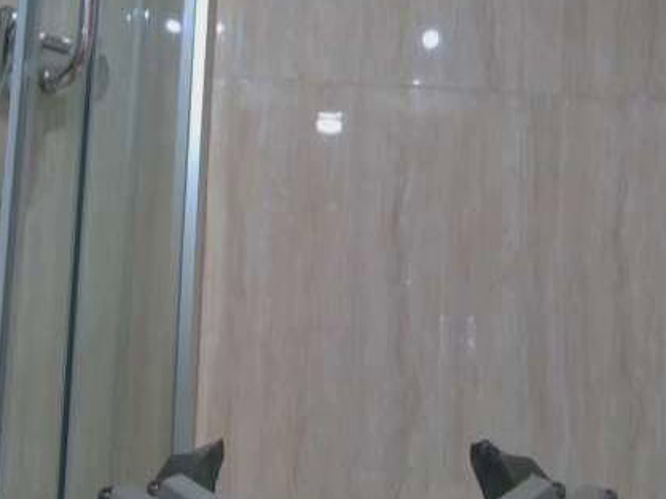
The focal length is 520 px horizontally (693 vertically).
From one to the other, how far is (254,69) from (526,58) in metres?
0.508

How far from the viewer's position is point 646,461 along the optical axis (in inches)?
35.53

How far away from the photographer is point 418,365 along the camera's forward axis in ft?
3.026

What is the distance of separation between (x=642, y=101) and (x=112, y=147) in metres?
0.911

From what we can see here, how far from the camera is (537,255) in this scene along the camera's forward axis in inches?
37.15

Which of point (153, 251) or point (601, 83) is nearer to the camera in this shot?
point (153, 251)

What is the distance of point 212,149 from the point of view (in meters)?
0.971

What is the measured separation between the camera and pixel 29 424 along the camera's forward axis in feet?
1.769

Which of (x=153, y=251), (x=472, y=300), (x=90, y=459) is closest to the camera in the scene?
(x=90, y=459)

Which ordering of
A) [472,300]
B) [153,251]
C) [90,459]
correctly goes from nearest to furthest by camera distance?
[90,459], [153,251], [472,300]

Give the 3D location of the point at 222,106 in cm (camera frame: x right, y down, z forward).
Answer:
(-21.1, -20.0, 98.1)

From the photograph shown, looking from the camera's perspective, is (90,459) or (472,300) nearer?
(90,459)

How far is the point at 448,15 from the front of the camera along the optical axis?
0.991 metres

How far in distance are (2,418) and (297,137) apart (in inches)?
23.56

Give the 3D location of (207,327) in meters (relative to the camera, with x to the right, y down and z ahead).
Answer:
(-0.233, 0.108, 0.941)

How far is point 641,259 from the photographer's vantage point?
0.941 m

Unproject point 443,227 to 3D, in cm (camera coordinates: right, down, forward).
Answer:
(19.9, -2.9, 94.9)

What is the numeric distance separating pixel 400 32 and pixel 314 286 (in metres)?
0.391

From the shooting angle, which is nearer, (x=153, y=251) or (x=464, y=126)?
(x=153, y=251)

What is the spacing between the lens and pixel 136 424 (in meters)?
0.762

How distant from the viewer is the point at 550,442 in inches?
35.75

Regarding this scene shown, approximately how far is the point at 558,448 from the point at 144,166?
2.580ft

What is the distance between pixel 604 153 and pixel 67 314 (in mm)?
902
